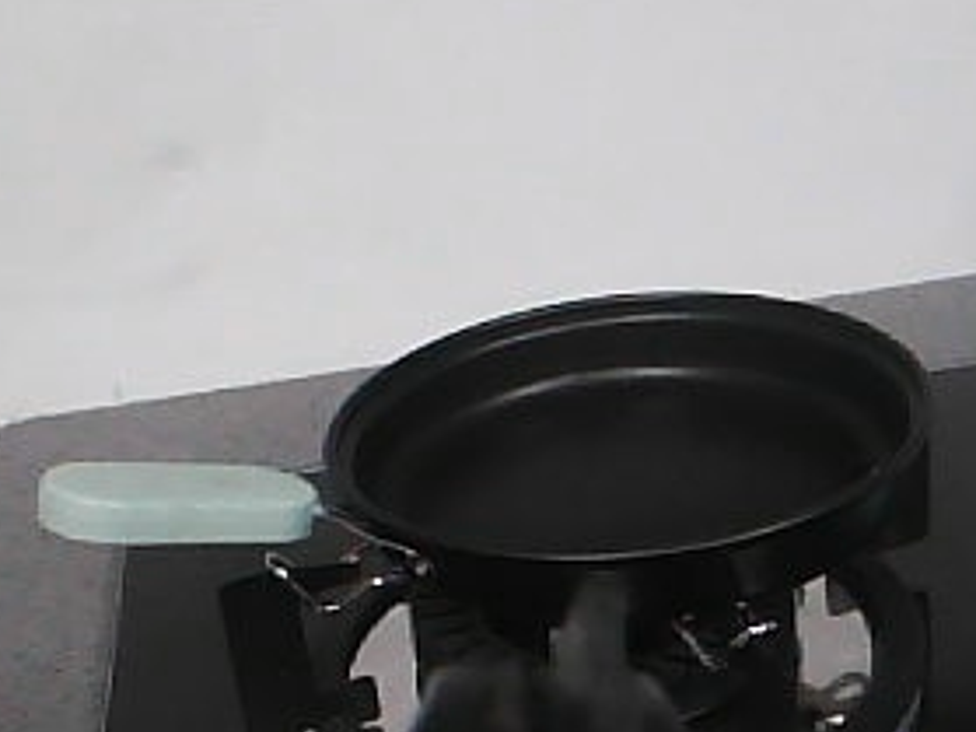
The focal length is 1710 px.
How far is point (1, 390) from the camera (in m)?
0.718
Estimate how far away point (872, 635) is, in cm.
49.4
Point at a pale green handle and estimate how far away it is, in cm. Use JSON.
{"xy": [89, 499], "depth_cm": 38.0}
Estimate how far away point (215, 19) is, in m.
0.667
